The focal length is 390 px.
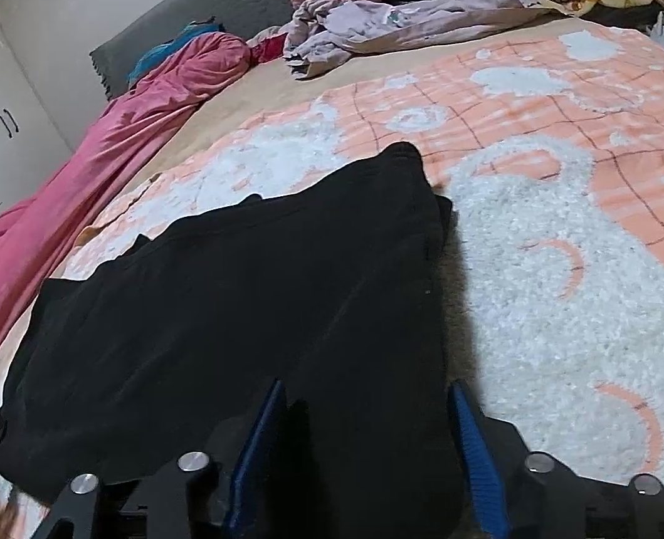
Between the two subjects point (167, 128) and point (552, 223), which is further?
point (167, 128)

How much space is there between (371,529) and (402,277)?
0.326 ft

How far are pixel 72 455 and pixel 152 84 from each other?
1.306 metres

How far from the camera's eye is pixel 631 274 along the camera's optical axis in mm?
130

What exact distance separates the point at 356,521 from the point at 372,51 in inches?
31.43

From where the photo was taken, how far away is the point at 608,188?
0.174 m

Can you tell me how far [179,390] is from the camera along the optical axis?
0.174 m

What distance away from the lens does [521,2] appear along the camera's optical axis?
0.511m

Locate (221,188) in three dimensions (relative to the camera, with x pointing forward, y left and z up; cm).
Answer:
(41.3, 12.4, 9.1)

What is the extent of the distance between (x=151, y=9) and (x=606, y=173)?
2.394m

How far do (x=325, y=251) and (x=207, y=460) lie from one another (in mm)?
143

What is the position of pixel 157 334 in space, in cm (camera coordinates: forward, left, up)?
(21.4, 10.6, -3.8)

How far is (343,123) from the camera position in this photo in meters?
0.405

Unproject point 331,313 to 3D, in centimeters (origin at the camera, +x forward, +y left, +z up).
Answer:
(17.2, 0.0, -2.0)

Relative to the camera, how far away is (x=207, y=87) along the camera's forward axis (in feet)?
4.117

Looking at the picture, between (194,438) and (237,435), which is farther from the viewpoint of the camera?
(194,438)

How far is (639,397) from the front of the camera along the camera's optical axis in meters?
0.094

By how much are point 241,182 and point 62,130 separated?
2.851 metres

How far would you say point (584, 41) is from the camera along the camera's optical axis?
1.250 feet

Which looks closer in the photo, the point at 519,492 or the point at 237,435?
the point at 519,492

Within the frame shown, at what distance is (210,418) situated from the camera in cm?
15.8

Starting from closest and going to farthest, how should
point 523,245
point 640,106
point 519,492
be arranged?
point 519,492, point 523,245, point 640,106

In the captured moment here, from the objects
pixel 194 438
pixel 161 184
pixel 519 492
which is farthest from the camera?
pixel 161 184
